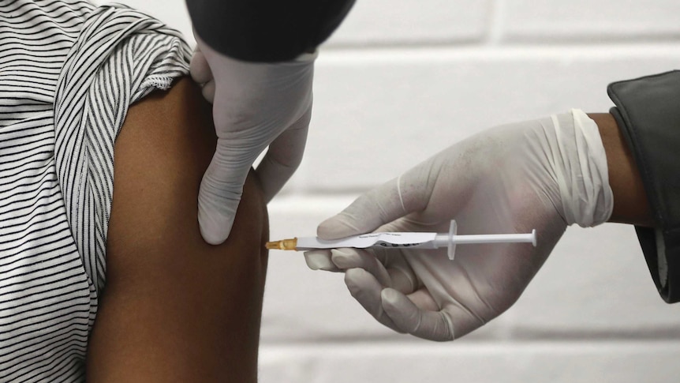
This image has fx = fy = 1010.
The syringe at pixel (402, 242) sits 0.492 m from the camera.
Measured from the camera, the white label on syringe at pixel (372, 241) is 0.505 m away.
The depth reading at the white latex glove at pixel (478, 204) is 0.561 m.
